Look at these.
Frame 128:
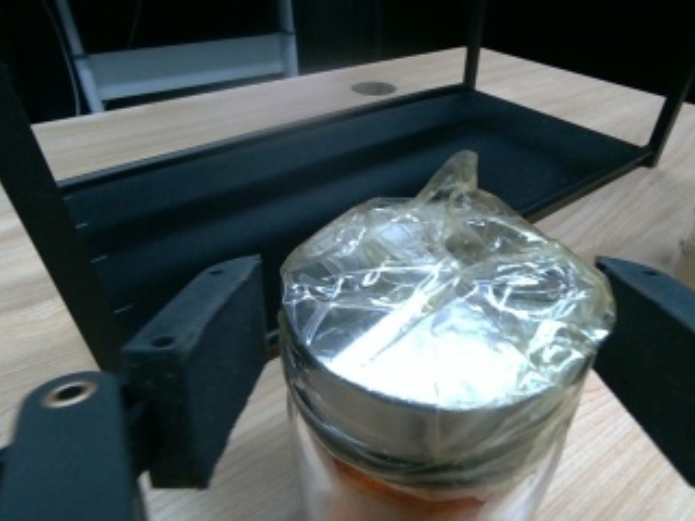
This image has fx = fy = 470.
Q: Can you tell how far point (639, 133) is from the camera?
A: 41.2 centimeters or so.
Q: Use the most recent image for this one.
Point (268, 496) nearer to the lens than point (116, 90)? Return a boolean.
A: true
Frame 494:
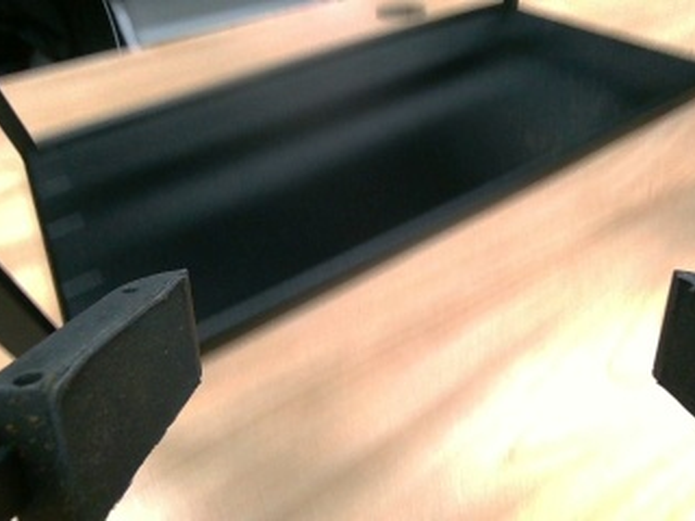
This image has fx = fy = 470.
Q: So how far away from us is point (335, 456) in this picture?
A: Roughly 15.2 centimeters.
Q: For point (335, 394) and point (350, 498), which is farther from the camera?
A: Point (335, 394), I'd say.
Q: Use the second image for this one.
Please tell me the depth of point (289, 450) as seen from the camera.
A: Close to 15.6 centimeters.
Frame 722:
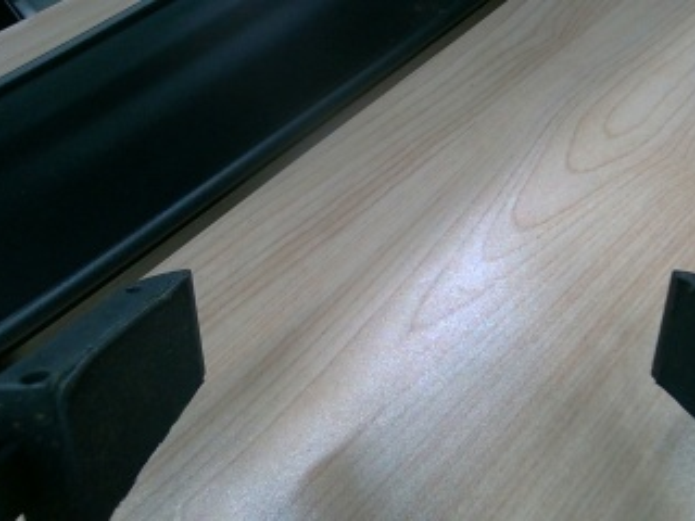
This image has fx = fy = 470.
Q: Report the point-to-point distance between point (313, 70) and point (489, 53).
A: Around 10.5 centimeters.
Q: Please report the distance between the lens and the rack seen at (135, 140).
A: 27.0 centimeters or so.
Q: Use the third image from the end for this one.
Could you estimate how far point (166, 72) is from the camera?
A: 145.4 centimeters, roughly.
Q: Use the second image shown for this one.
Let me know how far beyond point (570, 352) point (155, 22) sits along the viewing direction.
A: Something like 120.2 centimeters.
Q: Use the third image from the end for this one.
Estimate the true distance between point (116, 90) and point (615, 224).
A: Roughly 149.5 centimeters.
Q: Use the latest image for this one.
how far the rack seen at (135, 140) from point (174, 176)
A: 4.8 centimeters
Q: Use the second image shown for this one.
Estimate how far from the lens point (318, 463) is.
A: Close to 15.1 centimeters.
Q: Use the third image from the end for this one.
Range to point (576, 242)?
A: Point (576, 242) sits about 29.8 centimeters away.
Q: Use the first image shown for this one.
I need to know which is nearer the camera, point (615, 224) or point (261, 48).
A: Going with point (615, 224).
